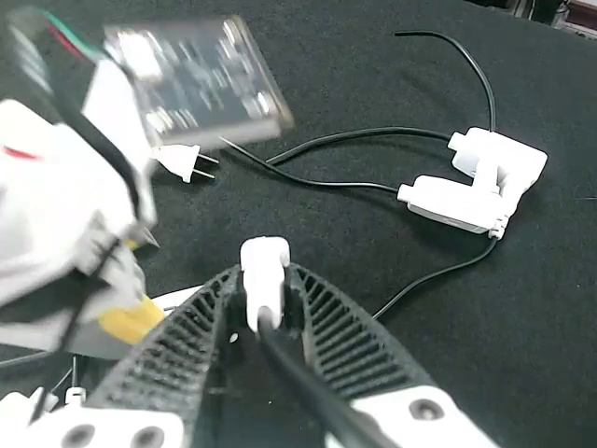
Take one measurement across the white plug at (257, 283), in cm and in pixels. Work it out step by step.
Actual size ~ 1.2 cm
Opposite edges: (243, 285), (284, 282)
Size in the image = sqrt((284 - 243)**2 + (285 - 282)**2) = 41 px
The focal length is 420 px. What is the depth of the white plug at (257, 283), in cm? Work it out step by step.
Depth = focal length * actual size / size in the image = 420 * 1.2 / 41 = 12.3 cm
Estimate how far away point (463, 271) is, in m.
0.249
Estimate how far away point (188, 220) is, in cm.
26.3
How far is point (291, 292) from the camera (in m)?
0.122
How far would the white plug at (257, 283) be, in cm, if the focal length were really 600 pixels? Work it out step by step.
Depth = focal length * actual size / size in the image = 600 * 1.2 / 41 = 17.6 cm
